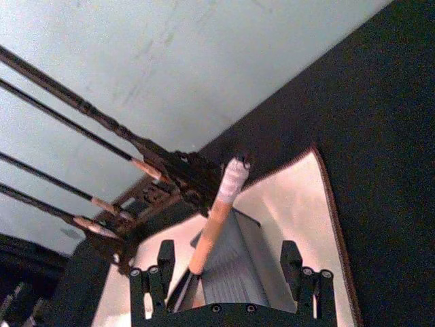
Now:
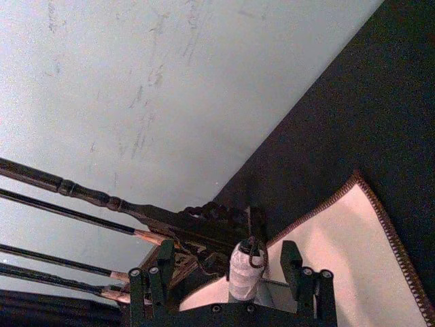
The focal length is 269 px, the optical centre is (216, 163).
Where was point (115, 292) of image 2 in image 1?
[87, 221]
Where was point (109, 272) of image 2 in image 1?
[90, 197]
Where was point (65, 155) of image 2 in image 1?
hidden
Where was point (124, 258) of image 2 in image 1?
[86, 203]
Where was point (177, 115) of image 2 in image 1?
[176, 75]
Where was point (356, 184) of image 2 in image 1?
[312, 152]
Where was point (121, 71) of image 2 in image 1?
[138, 22]
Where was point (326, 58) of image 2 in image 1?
[311, 58]
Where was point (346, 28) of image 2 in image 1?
[331, 38]
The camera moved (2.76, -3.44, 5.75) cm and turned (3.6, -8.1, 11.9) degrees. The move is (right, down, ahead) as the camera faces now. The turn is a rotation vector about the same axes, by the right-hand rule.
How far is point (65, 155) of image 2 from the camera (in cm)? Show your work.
Match in image 1: hidden, so can't triangulate
Estimated depth ≈ 42.7 cm
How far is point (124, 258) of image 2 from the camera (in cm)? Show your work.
Match in image 1: (86, 203)
Lens distortion: small
With the camera's turn undone = (86, 203) rotated by (-3.6, 8.1, -11.9) degrees = (141, 239)
Parallax in y = 239 − 258 = -19 px
Pixels from centre = 239 − 163 = 76 px
Depth = (focal length × move down − pixels from centre × move ahead) / parallax = (269 × (-3.44) − 76 × 5.75) / (-19) = (-925.36 − 437) / (-19) = -1362.36 / (-19) = 71.7 cm
